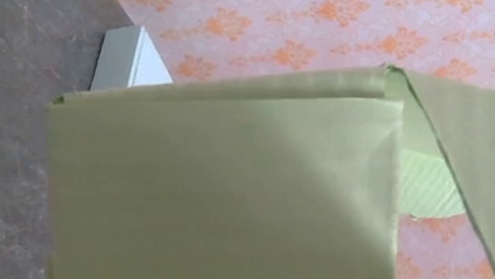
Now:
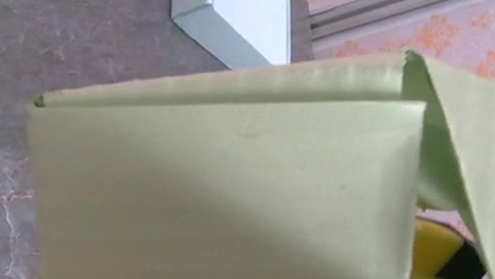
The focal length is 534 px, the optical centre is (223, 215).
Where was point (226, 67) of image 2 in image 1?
hidden
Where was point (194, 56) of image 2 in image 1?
hidden
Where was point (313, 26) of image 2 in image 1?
hidden
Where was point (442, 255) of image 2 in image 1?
out of view
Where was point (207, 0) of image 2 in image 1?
hidden
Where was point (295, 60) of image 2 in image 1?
hidden
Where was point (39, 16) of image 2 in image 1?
out of view
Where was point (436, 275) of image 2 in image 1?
out of view
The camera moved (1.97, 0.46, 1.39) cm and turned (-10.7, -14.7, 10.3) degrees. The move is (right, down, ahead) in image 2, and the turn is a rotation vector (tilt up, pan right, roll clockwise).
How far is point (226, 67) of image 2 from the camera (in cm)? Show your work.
Same point in image 1: hidden, so can't triangulate
Estimated depth ≈ 53.6 cm
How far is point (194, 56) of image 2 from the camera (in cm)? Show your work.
Same point in image 1: hidden, so can't triangulate
Estimated depth ≈ 48.7 cm
